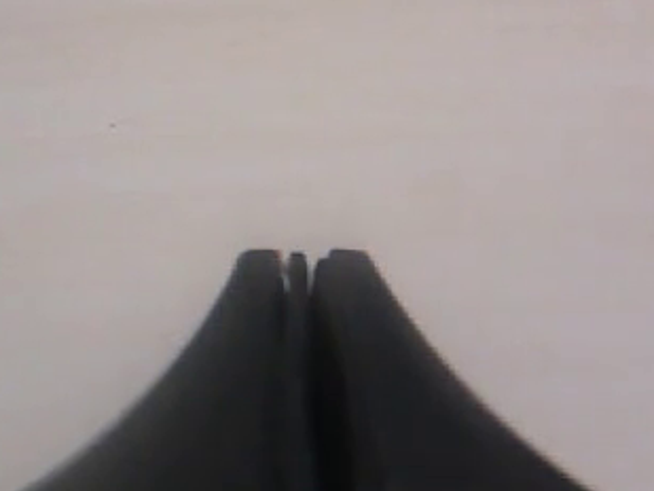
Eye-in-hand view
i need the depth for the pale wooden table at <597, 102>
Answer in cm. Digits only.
47.8
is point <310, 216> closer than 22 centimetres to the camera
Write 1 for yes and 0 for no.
0
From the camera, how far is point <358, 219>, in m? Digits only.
0.422
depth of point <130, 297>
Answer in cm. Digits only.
39.4
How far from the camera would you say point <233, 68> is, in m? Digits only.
0.513
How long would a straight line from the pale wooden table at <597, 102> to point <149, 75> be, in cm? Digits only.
21.7
